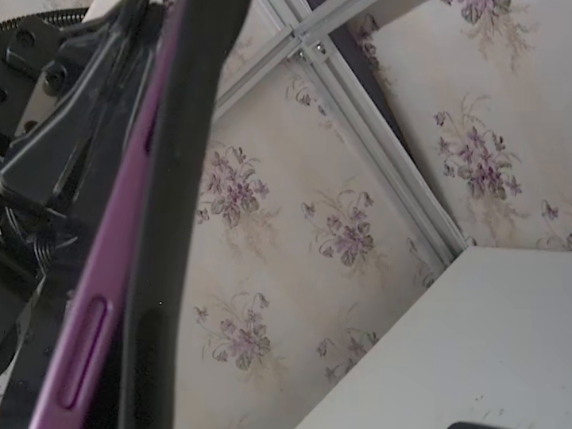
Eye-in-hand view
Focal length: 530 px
1. Estimate the distance between the camera and the surface at [419, 95]. Answer in a sentence.
The surface at [419, 95] is at a depth of 32.9 inches.
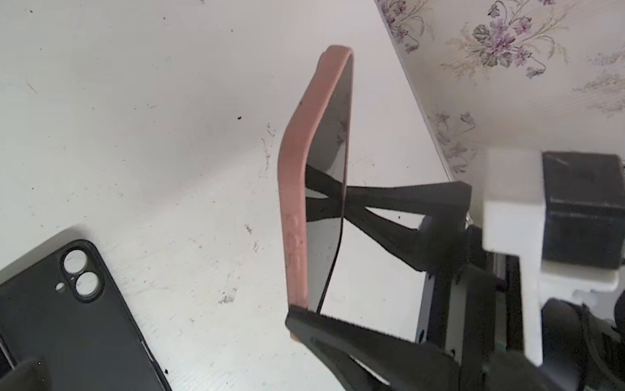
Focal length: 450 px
2. Estimate the distance between the camera and the surface at [32, 337]. Answer in a sentence.
The surface at [32, 337] is at a depth of 11.9 inches.
